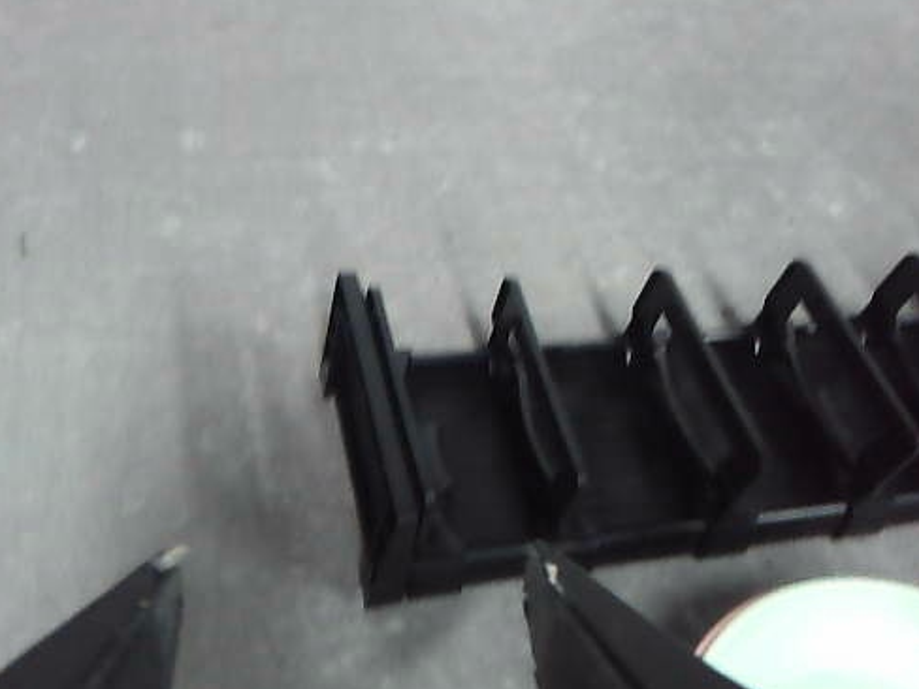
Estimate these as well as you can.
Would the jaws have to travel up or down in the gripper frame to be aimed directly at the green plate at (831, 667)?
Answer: down
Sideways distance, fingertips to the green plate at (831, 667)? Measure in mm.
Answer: 199 mm right
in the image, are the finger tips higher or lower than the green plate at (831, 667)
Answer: higher
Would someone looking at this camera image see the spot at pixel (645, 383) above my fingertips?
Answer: yes
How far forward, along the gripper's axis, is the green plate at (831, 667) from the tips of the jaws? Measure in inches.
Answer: around 7.5 in
